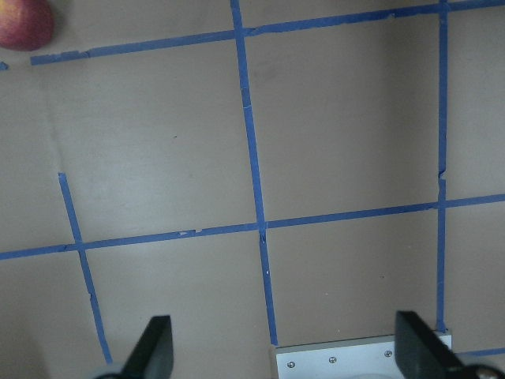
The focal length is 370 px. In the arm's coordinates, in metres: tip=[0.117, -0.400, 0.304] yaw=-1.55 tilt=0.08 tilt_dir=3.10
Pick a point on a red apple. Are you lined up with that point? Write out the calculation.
Red apple: at (27, 21)
Going straight down, the gripper lands at: (264, 187)
Error right in the picture: about -0.244 m
Error up in the picture: about 0.192 m
Picture right, in the arm's axes = (cos(yaw), sin(yaw)) = (cos(-1.55), sin(-1.55)) = (0.021, -1.000)
Picture up, in the arm's axes = (-sin(yaw), cos(yaw)) = (1.000, 0.021)
Move = error right * picture right + error up * picture up = -0.244 * (0.021, -1.000) + 0.192 * (1.000, 0.021) = (0.187, 0.248) m
Target = tip + move = (0.117, -0.400) + (0.187, 0.248) = (0.304, -0.152) m
Length of the move = sqrt(0.187^2 + 0.248^2) = 0.311 m
Lined up (within 0.02 m)? 0.311 >= 0.02, so no
